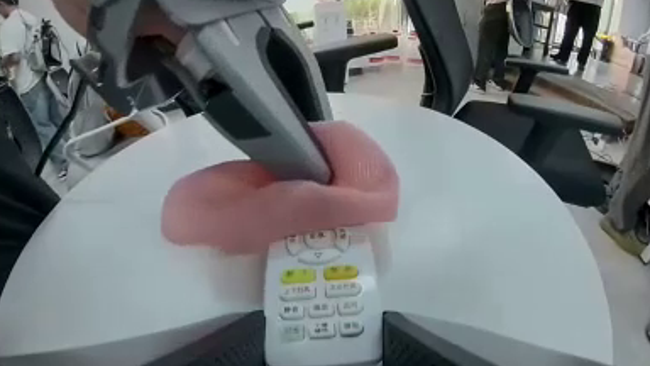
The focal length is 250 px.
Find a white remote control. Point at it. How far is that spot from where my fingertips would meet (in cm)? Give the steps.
Where the fingertips would meet: pixel (312, 306), depth ≈ 10.7 cm
White remote control: pixel (322, 293), depth ≈ 10.0 cm
Ahead = object depth − fingertip depth = 10.0 − 10.7 = -0.7 cm
Right of the fingertips ≈ 0.5 cm
Down from the fingertips ≈ -0.9 cm
Distance = √(ahead² + right² + down²) = √((-0.7)² + 0.5² + (-0.9)²) = 1.2 cm
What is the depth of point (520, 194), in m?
0.18
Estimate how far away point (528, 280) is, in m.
0.13
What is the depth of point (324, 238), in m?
0.13
